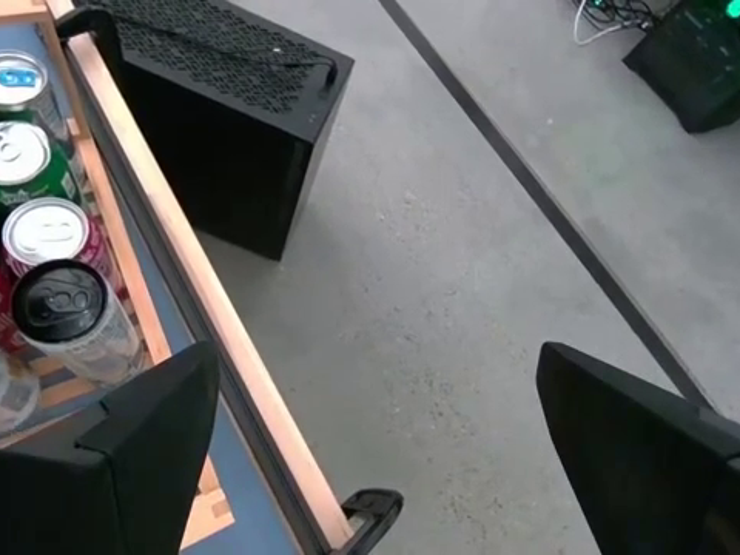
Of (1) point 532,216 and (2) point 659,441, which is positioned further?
(1) point 532,216

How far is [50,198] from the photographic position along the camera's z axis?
1.115 ft

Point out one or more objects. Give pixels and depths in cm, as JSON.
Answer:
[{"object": "black box", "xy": [224, 107], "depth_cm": 88.4}]

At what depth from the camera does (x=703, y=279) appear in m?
1.80

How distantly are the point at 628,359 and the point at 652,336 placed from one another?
0.14m

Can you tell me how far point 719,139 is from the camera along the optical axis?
7.015 ft

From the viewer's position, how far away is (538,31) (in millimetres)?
2116

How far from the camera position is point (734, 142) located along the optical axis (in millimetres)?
2154

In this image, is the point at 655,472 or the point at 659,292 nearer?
the point at 655,472

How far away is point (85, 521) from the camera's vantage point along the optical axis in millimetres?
56

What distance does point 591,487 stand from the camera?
90 mm

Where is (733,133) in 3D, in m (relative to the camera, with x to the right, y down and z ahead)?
(1.507, -0.601, 2.174)

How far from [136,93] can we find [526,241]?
1.23 m

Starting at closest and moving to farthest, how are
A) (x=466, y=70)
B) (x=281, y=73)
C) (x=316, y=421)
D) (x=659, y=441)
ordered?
(x=659, y=441)
(x=281, y=73)
(x=316, y=421)
(x=466, y=70)

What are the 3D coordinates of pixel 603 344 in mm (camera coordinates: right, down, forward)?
(713, 206, 1579)

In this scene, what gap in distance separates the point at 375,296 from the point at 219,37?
2.560 feet

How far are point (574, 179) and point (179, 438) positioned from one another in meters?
1.95

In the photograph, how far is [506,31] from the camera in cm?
206.3
